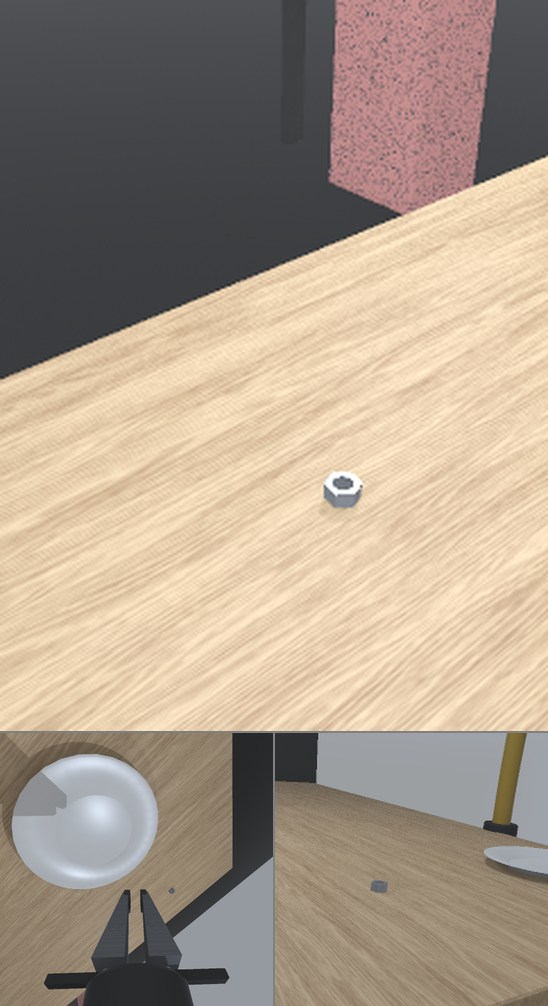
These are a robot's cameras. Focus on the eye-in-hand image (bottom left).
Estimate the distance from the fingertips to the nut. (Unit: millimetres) 351mm
